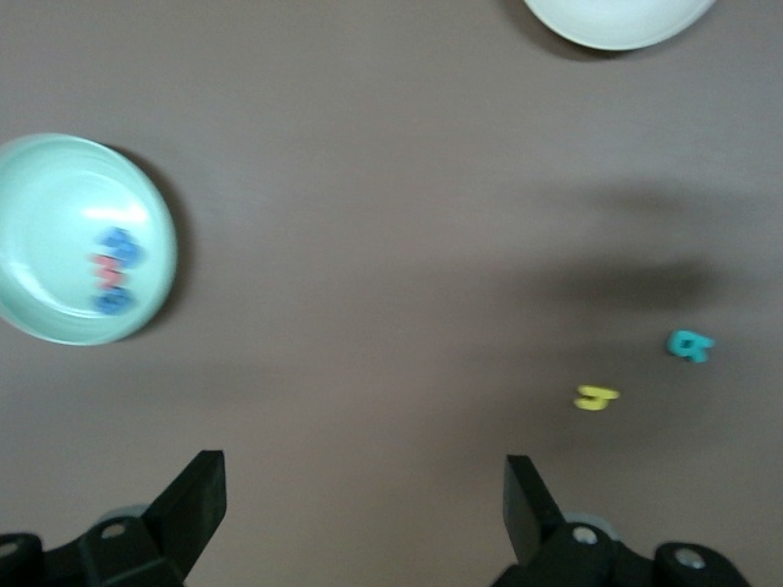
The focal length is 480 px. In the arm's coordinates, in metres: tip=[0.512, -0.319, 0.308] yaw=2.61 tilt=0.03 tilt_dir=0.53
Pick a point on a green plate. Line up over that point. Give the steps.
Green plate: pixel (88, 241)
Spot straight below the gripper: (390, 323)
Offset right in the image ≈ -0.299 m
Offset up in the image ≈ 0.089 m
Image right, in the arm's axes = (cos(yaw), sin(yaw)) = (cos(2.61), sin(2.61)) = (-0.862, 0.507)
Image up, in the arm's axes = (-sin(yaw), cos(yaw)) = (-0.507, -0.862)
Move = offset right × image right + offset up × image up = -0.299 × (-0.862, 0.507) + 0.089 × (-0.507, -0.862) = (0.213, -0.228) m
New position = tip + move = (0.512, -0.319) + (0.213, -0.228) = (0.725, -0.547) m
Length of the move = √(0.213² + (-0.228)²) = 0.312 m
Lined up before moving (within 0.02 m)? 0.312 ≥ 0.02, so no
